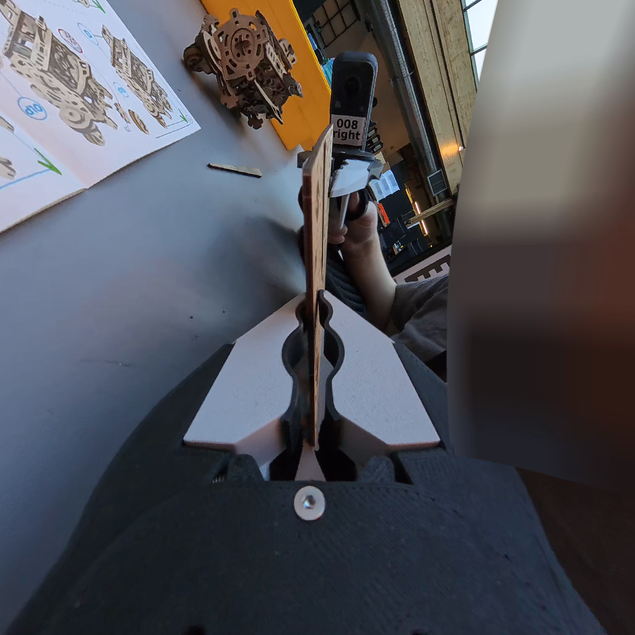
[INFO] pixel x=190, y=64 vs pixel x=389, y=441 closest: Pixel x=389, y=441
[INFO] how much farther pixel x=414, y=249 is than pixel x=625, y=530: 2.458 m
[INFO] farther object (pixel x=148, y=377 | pixel x=82, y=597): Pixel x=148, y=377
[INFO] pixel x=96, y=297 depth: 0.105 m
[INFO] measured distance pixel x=389, y=441 to pixel x=625, y=530: 0.290 m
[INFO] pixel x=148, y=377 ↔ pixel x=414, y=249 distance: 2.844 m
